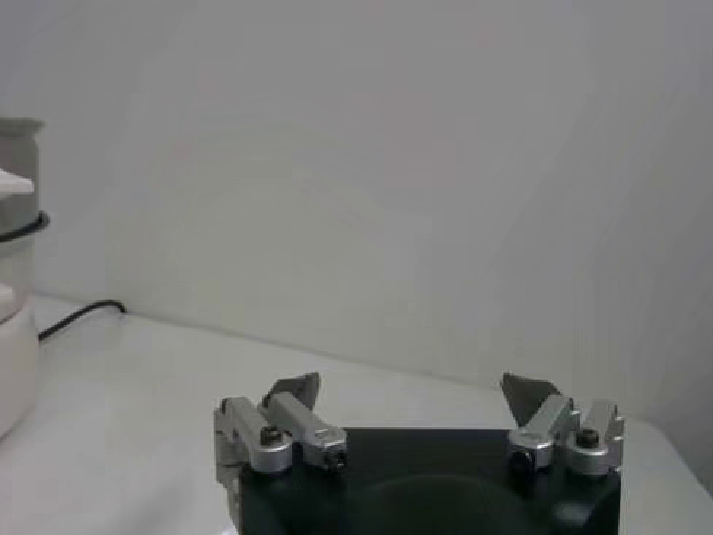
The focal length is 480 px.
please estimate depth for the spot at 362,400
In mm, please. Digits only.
470

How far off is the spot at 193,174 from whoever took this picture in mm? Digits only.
569

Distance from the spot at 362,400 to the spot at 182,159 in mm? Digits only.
339

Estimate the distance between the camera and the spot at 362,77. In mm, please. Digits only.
499

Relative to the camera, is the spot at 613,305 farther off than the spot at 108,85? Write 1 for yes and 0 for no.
0

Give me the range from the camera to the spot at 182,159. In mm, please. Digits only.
569

